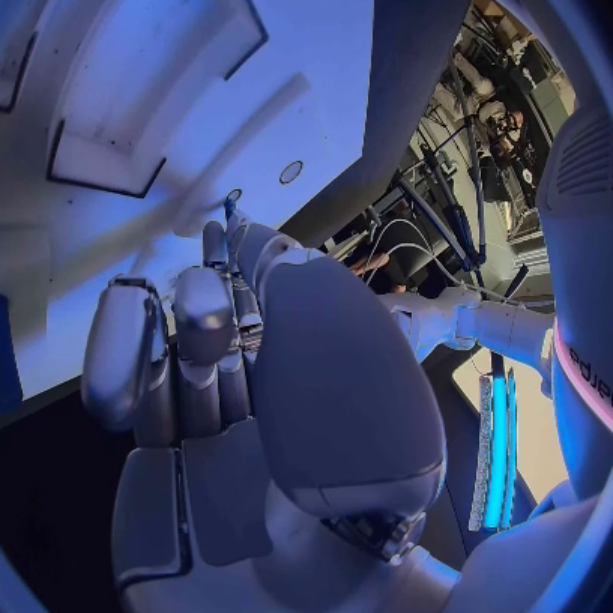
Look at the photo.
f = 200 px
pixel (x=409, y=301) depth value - 0.293 m
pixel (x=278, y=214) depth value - 0.210 m
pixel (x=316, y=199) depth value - 0.265 m
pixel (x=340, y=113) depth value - 0.128 m
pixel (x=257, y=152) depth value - 0.106 m
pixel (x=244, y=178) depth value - 0.118 m
